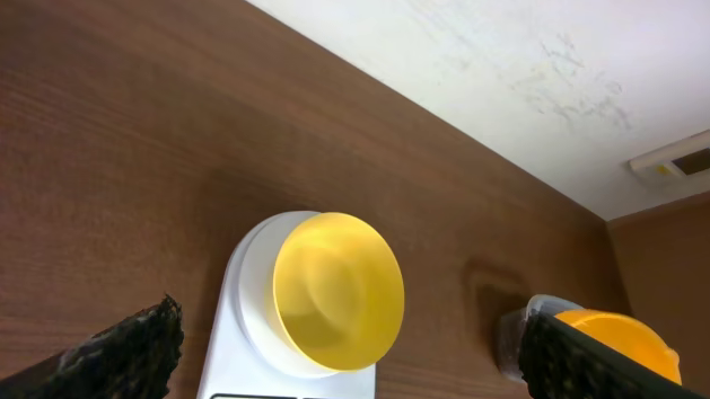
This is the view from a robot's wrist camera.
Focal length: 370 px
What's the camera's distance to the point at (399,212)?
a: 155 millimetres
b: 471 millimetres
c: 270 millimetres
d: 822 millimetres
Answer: b
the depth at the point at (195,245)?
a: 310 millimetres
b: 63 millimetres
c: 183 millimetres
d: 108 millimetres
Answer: a
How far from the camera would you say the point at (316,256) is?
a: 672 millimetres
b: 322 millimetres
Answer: b
